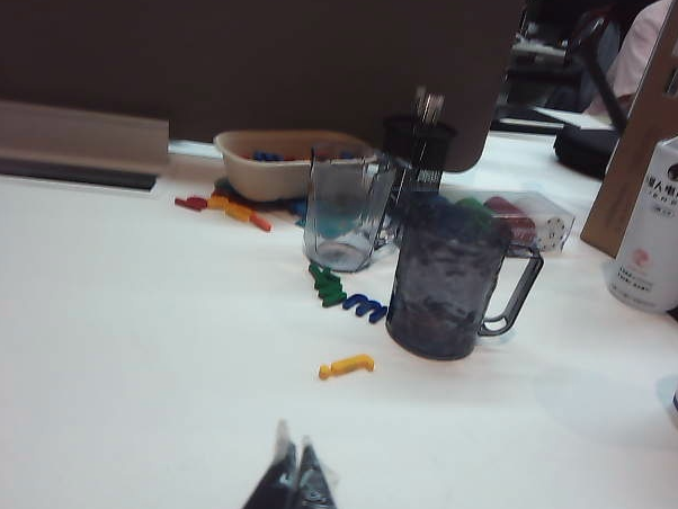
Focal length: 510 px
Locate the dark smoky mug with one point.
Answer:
(445, 283)
